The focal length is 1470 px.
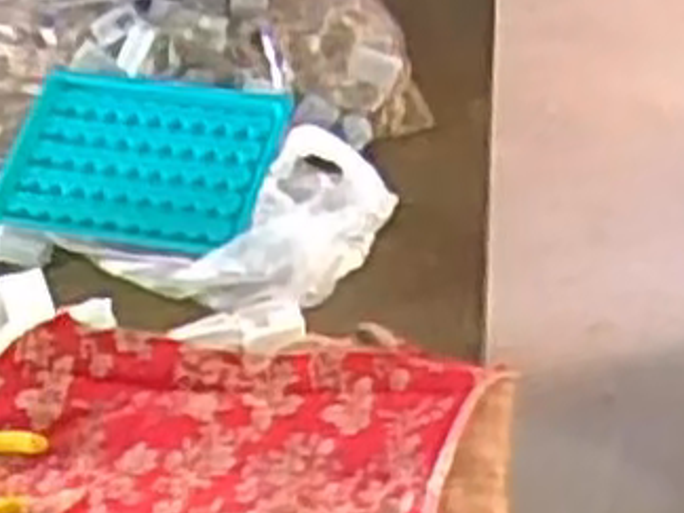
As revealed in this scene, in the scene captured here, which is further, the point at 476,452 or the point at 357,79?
the point at 357,79

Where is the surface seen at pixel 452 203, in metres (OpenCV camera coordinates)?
(0.053, -0.025, 0.704)

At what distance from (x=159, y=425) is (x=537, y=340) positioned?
1.281 m

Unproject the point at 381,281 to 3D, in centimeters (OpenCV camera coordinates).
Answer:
(1.7, 1.1, 64.1)

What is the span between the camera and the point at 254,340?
0.609m

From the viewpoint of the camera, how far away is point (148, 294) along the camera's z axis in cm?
65.8

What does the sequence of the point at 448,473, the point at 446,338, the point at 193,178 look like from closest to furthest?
the point at 448,473, the point at 446,338, the point at 193,178

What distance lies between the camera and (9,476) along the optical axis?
55.4 cm

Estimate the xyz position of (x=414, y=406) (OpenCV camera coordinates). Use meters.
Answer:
(0.028, 0.057, 0.564)

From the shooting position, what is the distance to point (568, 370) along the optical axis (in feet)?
5.683

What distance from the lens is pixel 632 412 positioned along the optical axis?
5.423 ft

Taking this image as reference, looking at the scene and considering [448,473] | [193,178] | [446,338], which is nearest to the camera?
[448,473]

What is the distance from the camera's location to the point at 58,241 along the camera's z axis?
0.691 m

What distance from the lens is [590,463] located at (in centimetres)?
158.8

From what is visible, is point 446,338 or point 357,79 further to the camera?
point 357,79

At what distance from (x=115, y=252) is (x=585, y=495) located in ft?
3.213

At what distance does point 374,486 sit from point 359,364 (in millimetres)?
72

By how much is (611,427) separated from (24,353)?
44.76 inches

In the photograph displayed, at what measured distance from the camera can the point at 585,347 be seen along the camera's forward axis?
1780mm

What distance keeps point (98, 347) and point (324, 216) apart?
0.108 meters

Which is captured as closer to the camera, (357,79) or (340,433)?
(340,433)

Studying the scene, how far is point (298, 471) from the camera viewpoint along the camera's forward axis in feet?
1.761

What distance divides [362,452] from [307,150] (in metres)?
0.175
